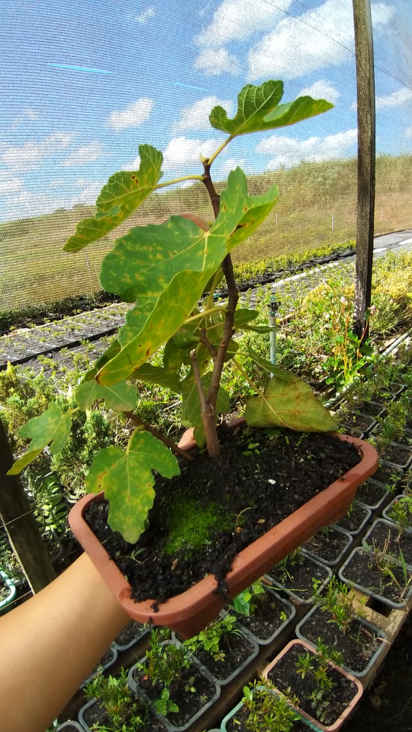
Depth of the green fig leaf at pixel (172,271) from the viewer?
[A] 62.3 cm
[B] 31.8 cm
B
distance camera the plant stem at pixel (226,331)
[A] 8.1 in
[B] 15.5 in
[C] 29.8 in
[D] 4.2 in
B
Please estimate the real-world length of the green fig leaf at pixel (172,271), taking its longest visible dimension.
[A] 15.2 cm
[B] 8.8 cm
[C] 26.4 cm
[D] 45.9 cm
A
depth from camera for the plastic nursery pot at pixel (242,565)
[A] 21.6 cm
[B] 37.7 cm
B
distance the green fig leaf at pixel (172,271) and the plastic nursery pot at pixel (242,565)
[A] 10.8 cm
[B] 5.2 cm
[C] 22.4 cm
C
